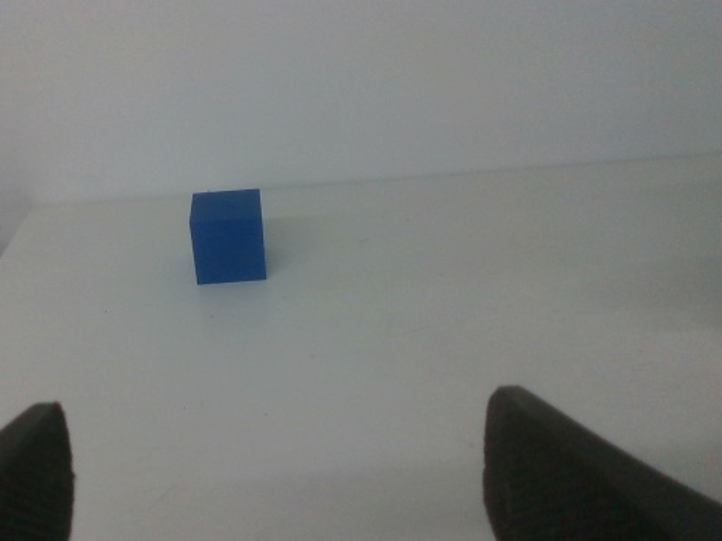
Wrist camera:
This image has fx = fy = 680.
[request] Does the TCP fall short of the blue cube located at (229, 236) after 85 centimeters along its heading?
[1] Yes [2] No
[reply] 2
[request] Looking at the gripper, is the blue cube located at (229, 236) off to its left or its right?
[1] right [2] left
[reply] 2
